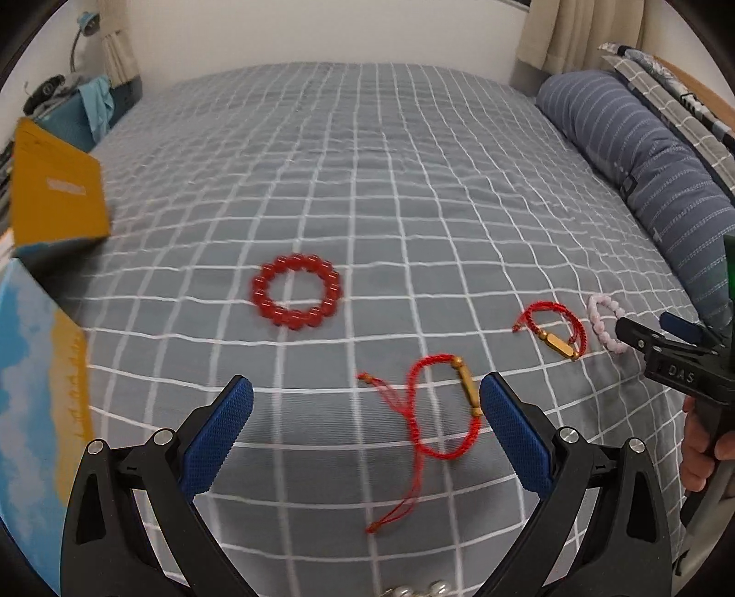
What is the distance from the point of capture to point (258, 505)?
0.412 feet

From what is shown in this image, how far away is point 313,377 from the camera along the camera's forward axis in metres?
0.177

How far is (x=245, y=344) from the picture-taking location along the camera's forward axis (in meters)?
0.188

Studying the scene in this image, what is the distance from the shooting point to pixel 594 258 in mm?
280

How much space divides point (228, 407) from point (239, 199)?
0.913 ft

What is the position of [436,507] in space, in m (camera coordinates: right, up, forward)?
(0.042, -0.122, 0.131)

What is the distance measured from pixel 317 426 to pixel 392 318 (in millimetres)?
94

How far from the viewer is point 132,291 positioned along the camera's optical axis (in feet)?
0.663

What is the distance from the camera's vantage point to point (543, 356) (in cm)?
19.2

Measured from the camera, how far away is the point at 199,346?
182 millimetres

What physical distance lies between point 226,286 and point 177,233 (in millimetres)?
118

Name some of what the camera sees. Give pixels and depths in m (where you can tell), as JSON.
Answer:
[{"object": "red bead bracelet", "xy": [298, 293]}, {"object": "pink bead bracelet", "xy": [605, 321]}, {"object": "grey checked bedspread", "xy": [367, 160], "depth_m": 0.370}, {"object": "gold tube", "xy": [468, 384], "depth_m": 0.170}]

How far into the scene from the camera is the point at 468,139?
1.535 ft

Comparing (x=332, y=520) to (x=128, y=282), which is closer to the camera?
(x=332, y=520)

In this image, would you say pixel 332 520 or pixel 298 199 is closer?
pixel 332 520

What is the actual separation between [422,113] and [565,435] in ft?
2.191

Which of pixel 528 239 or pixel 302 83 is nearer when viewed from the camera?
pixel 528 239

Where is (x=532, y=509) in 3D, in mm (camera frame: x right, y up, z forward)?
(111, -139, 124)
